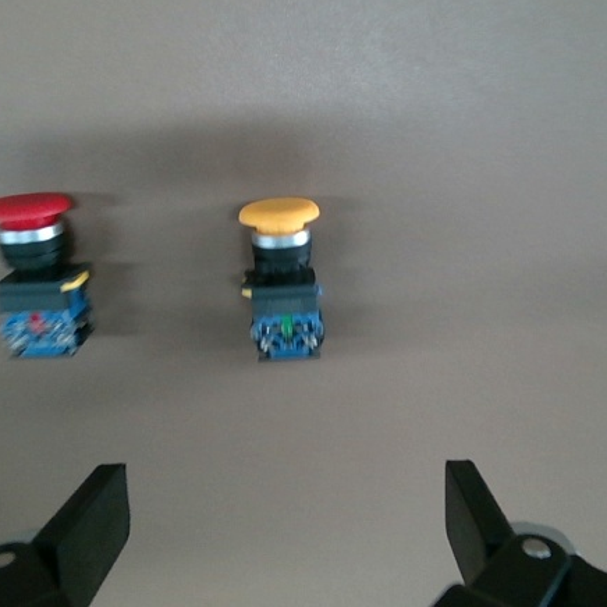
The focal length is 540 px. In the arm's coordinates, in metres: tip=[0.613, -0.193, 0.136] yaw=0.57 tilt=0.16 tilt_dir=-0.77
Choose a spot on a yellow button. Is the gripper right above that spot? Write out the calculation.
Yellow button: pixel (286, 216)
Going straight down, the gripper lands at: (289, 331)
Gap right in the image ≈ 0.000 m
Gap up in the image ≈ 0.059 m
Image right, in the arm's axes = (cos(yaw), sin(yaw)) = (cos(0.57), sin(0.57)) = (0.842, 0.540)
Image up, in the arm's axes = (-sin(yaw), cos(yaw)) = (-0.540, 0.842)
Move = gap right * image right + gap up * image up = 0.000 * (0.842, 0.540) + 0.059 * (-0.540, 0.842) = (-0.032, 0.050) m
Goal = tip + move = (0.613, -0.193) + (-0.032, 0.050) = (0.581, -0.143) m
Length of the move = sqrt((-0.032)^2 + 0.050^2) = 0.059 m
Lined up (within 0.02 m)? 0.059 >= 0.02, so no
